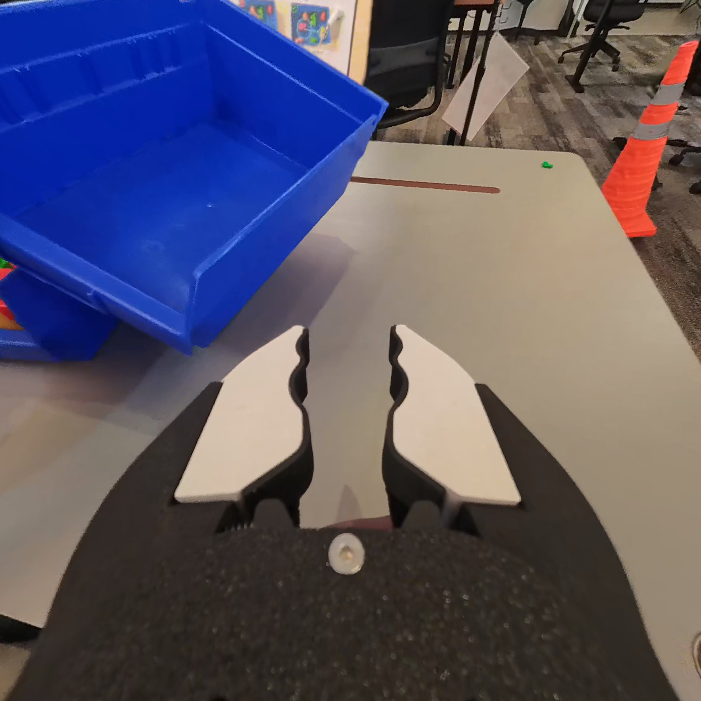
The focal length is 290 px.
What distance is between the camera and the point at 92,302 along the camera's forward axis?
0.182 meters

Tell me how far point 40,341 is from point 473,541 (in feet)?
1.100

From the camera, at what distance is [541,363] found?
27.8 cm

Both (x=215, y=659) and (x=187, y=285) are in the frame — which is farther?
(x=187, y=285)

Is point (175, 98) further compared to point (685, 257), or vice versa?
point (685, 257)

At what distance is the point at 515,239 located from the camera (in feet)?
1.288

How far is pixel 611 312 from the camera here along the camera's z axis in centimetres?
31.4

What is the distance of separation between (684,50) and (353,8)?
1.583m

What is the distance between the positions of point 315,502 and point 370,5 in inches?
20.25

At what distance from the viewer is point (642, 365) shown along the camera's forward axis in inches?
10.78

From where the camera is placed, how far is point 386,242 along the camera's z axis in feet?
1.299

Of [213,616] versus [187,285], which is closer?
[213,616]

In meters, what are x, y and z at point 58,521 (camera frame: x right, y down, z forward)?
(-0.207, 0.121, 0.209)

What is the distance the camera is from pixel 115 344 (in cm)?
30.1

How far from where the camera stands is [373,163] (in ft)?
1.756

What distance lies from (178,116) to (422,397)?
1.286 ft

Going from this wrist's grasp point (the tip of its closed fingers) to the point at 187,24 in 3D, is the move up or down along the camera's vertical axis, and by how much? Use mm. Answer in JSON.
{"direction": "up", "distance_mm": 298}

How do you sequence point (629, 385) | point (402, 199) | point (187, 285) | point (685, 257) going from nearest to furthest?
point (187, 285) → point (629, 385) → point (402, 199) → point (685, 257)

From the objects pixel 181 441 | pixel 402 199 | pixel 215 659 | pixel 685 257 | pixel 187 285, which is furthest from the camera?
pixel 685 257

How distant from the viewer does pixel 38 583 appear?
7.42 inches

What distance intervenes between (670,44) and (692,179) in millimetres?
4322

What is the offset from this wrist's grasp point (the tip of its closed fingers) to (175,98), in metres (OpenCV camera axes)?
(-0.175, -0.243, 0.151)

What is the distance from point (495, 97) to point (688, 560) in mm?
2464

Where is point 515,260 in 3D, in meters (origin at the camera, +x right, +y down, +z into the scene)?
(0.206, -0.112, 0.367)

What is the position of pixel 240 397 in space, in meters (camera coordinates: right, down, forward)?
(-0.032, 0.014, 0.087)

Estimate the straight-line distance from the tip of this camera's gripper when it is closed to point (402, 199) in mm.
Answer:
397

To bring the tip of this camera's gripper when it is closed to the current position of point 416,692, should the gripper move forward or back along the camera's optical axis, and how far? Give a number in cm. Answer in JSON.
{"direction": "back", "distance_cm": 10.7}
